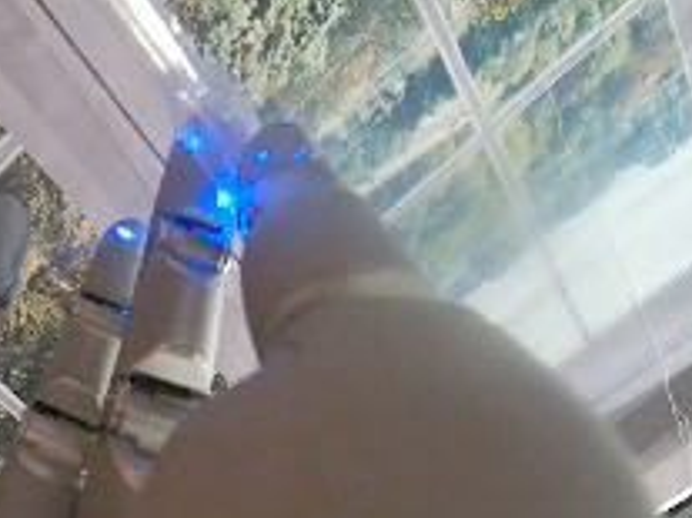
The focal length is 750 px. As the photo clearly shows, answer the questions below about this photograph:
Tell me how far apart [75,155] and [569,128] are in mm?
313

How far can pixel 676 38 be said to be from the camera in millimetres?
566

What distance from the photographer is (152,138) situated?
43.2cm

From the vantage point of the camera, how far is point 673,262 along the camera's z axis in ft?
2.116

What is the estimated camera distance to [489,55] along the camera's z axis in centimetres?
51.2

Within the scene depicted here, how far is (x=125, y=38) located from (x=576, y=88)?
0.931 feet

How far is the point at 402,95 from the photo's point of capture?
496mm

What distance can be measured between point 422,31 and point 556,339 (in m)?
0.253

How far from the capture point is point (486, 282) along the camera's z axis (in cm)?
58.2

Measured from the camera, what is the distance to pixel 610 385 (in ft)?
2.215

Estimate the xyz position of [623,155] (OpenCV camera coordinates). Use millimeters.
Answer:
(164, -54, 586)

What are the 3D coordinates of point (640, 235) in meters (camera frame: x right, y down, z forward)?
(0.188, -0.007, 0.623)

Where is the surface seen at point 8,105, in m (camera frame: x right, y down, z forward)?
(-0.178, -0.079, 0.386)

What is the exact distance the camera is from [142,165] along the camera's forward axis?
17.10 inches

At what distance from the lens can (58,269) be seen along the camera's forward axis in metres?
0.431
